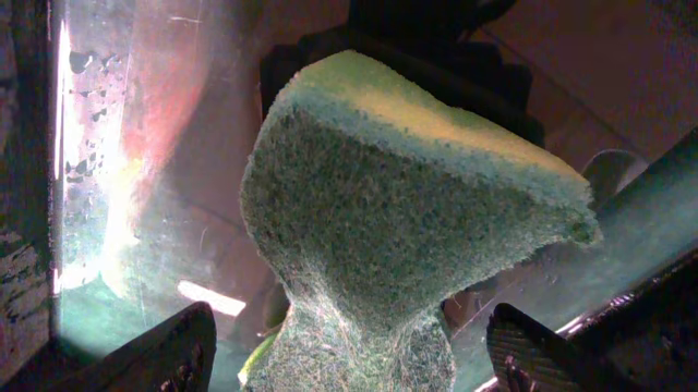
**Relative move from jaws to the green sponge? I need it in metres. Roughly is fine.**
right by 0.01, up by 0.04, back by 0.01

